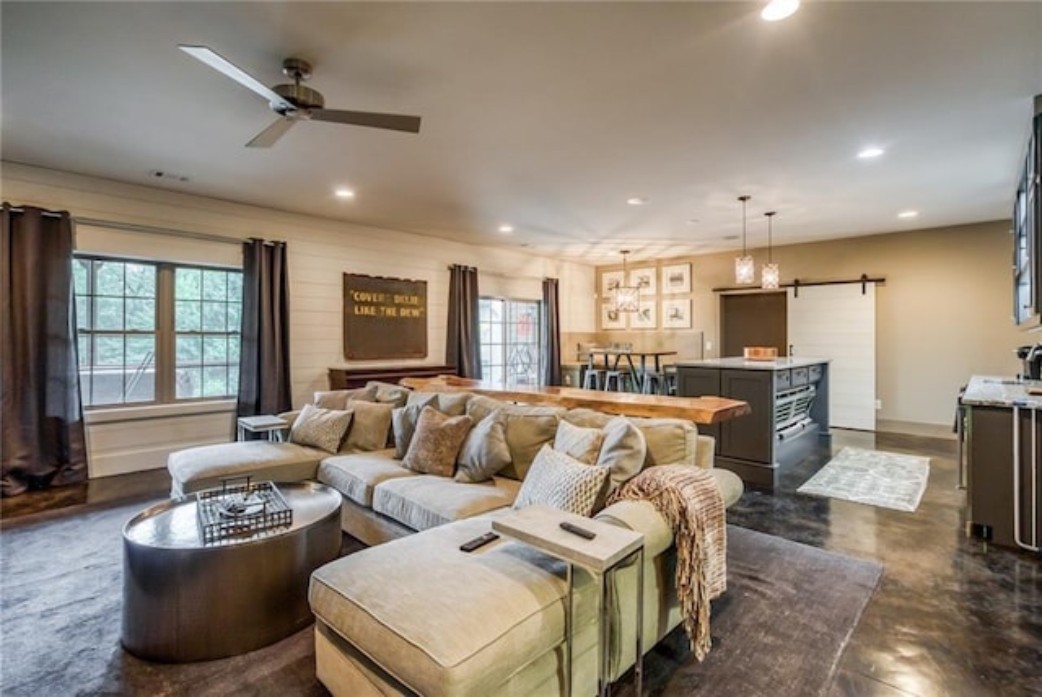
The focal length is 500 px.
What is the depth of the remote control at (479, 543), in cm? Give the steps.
Edge pixels: (461, 551), (496, 533)
Physical size across the line of sight: about 15.2 cm
Apparent size = sqrt((496 - 461)^2 + (551 - 533)^2) = 39 px
Depth = focal length * physical size / apparent size = 500 * 15.2 / 39 = 194.9 cm
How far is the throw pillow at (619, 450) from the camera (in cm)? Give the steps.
Edge pixels: (622, 417), (608, 494)
Physical size across the line of sight: about 35.4 cm
Apparent size = sqrt((622 - 608)^2 + (494 - 417)^2) = 78 px
Depth = focal length * physical size / apparent size = 500 * 35.4 / 78 = 226.9 cm
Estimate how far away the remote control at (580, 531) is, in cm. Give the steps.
Edge pixels: (559, 523), (595, 538)
Physical size across the line of sight: about 12.4 cm
Apparent size = sqrt((595 - 559)^2 + (538 - 523)^2) = 39 px
Depth = focal length * physical size / apparent size = 500 * 12.4 / 39 = 159.0 cm
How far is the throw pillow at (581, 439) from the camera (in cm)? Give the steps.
Edge pixels: (554, 435), (601, 448)
Physical size across the line of sight: about 23.5 cm
Apparent size = sqrt((601 - 554)^2 + (448 - 435)^2) = 49 px
Depth = focal length * physical size / apparent size = 500 * 23.5 / 49 = 239.8 cm
